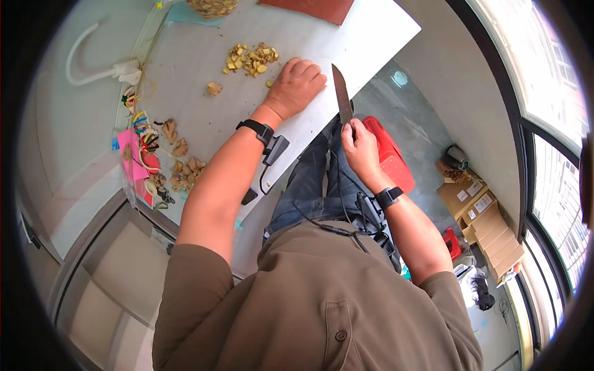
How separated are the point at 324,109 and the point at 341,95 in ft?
0.262

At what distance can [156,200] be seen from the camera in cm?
71.6

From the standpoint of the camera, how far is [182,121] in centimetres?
45.6

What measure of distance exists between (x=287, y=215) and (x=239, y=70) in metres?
0.433

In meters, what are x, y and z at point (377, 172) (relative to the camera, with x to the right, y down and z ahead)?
(0.153, -0.021, 0.386)

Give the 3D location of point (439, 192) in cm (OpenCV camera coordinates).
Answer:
(127.6, 10.0, 147.8)

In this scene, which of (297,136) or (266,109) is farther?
(297,136)

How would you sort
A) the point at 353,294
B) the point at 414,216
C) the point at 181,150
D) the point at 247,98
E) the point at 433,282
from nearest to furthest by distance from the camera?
the point at 353,294, the point at 433,282, the point at 414,216, the point at 247,98, the point at 181,150

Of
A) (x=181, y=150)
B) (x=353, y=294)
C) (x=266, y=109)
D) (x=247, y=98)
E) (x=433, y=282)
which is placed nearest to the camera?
(x=353, y=294)

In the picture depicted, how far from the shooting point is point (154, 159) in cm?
52.2

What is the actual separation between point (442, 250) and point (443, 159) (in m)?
1.437

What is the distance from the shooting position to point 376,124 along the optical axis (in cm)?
115.3

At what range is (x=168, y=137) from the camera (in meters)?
0.466

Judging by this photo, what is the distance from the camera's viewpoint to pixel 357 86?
38.7 cm

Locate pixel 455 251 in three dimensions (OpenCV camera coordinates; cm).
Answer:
(179.7, 82.9, 162.9)

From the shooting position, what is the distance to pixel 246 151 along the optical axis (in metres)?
0.332

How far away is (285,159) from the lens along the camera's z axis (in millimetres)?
512

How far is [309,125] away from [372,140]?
0.157 metres

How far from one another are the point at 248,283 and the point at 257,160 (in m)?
0.221

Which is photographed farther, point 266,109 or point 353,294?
point 266,109

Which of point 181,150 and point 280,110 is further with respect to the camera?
point 181,150

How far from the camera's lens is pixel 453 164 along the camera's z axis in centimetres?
117.2

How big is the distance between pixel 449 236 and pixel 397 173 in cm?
160.1
